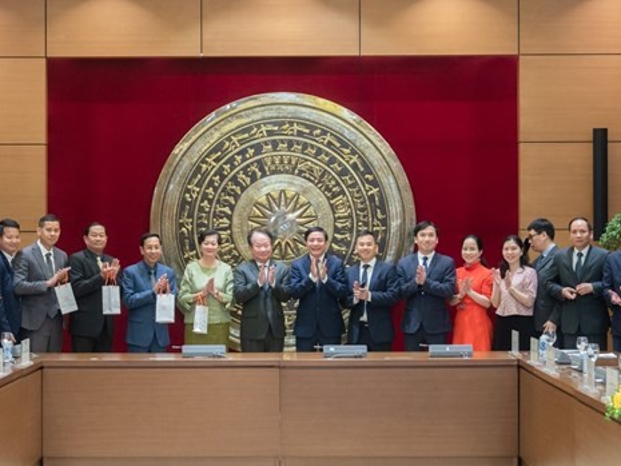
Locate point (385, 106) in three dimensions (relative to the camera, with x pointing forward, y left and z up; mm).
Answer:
(6879, -473, 804)

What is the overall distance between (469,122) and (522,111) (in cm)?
34

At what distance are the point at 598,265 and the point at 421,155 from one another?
1473 mm

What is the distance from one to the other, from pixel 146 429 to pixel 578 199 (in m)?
3.22

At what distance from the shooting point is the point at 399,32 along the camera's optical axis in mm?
6733

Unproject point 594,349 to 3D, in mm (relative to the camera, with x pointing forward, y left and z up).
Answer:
(4143, -1078, -440)

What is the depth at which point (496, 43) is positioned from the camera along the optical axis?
6736 mm

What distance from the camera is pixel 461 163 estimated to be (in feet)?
22.5

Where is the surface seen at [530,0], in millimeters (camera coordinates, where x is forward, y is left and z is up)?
(6736, -1360, 1435)

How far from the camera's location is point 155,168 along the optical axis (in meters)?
6.86

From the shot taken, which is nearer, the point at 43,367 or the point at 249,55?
the point at 43,367

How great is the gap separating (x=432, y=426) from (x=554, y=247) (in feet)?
5.56

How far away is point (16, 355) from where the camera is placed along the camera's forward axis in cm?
476

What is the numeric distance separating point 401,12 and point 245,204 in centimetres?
155

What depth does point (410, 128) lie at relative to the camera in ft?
22.6

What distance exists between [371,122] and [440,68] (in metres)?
0.54

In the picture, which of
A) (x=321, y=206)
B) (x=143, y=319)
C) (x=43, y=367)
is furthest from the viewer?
(x=321, y=206)

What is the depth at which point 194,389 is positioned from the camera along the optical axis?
189 inches

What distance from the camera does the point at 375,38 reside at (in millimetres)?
6728

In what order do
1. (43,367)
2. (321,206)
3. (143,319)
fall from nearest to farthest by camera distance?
(43,367), (143,319), (321,206)

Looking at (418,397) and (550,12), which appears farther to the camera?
(550,12)

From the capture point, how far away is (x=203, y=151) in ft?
22.4

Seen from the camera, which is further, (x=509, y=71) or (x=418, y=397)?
(x=509, y=71)
